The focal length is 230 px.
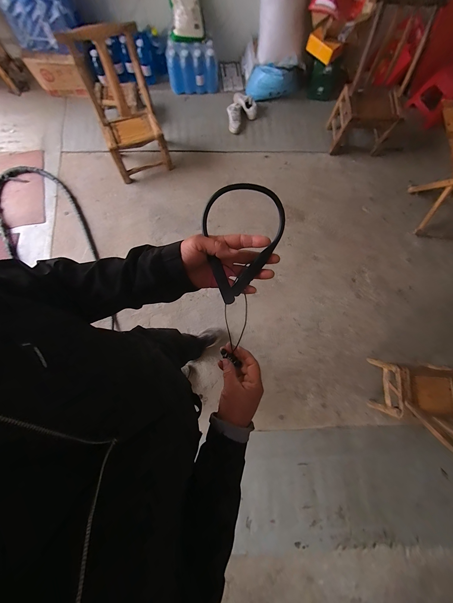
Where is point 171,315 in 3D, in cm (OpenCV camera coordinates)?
(-37.8, 9.7, 157.1)

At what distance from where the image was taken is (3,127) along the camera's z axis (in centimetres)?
185.1

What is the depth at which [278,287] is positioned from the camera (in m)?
1.652

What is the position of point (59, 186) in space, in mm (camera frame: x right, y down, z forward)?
(-1275, -882, 1736)

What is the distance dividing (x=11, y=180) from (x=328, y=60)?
2.442 m

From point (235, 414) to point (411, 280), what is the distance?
1863mm

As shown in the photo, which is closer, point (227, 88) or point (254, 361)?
point (254, 361)

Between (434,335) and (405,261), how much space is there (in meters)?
0.546

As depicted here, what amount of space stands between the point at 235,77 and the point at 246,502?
10.274 ft

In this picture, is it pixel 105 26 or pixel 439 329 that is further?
pixel 439 329

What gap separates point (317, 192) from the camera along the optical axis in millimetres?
1770

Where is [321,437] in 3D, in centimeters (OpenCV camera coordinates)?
(60.0, 85.6, 143.0)

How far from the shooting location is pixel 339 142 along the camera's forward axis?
5.580 ft

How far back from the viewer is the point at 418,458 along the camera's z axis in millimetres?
1372

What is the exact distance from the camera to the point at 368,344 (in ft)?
5.177

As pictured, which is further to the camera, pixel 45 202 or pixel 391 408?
pixel 45 202

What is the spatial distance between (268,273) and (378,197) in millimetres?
1975

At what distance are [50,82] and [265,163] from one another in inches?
72.38

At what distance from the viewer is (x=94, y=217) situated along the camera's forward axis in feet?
5.749

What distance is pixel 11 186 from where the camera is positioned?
1.717 metres

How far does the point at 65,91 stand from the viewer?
6.245 ft

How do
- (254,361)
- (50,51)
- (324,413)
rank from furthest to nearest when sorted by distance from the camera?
(50,51)
(324,413)
(254,361)

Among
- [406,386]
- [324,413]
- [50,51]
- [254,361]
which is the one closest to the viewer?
[254,361]
